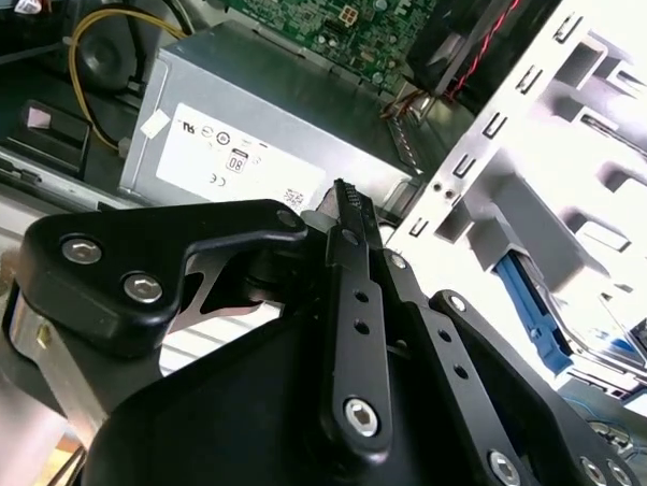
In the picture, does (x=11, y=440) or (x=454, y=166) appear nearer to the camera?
(x=454, y=166)

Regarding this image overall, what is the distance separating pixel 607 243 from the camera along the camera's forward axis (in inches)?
15.71

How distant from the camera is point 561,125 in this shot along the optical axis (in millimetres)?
349

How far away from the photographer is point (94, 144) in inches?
10.53

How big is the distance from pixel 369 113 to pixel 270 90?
0.290ft

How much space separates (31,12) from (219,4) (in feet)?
0.395

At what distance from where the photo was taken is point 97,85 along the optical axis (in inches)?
13.13

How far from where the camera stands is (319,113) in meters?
0.224

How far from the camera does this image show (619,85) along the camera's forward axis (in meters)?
0.311

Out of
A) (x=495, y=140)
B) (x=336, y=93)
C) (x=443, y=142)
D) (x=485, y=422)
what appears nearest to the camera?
(x=485, y=422)

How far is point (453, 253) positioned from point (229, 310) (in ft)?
1.162

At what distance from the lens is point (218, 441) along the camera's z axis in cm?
6.1

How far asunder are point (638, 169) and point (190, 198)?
0.373 m

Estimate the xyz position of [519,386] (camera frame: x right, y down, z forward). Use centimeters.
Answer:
(4.5, 3.3, 9.8)

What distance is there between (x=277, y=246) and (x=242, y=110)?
4.43 inches

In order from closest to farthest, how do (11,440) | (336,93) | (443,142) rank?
(443,142)
(336,93)
(11,440)

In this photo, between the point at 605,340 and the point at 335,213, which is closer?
the point at 335,213

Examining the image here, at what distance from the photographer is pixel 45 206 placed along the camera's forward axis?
0.217 meters

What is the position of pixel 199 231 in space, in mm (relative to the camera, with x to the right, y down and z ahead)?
(-28, -3, 96)

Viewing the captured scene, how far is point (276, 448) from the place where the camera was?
63 mm

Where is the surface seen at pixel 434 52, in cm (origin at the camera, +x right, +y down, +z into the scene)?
(6.3, -10.9, 24.1)

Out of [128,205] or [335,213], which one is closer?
[335,213]

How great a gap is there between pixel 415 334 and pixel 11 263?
19.16 inches
